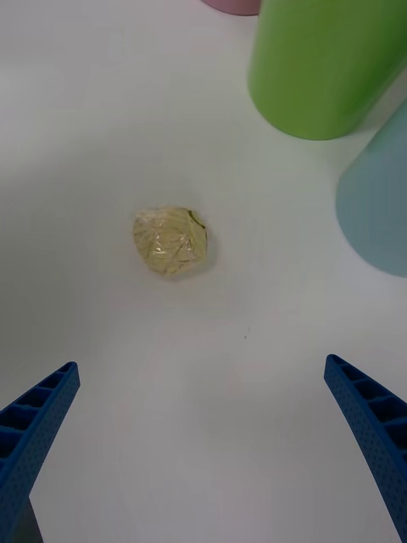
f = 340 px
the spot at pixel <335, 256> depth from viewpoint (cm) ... 34.2
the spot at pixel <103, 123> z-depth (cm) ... 36.7
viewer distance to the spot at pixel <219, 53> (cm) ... 39.0
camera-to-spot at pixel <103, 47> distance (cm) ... 38.8
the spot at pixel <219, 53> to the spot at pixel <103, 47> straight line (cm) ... 13.6
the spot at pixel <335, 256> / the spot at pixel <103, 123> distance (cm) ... 28.9
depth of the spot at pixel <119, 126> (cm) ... 36.7
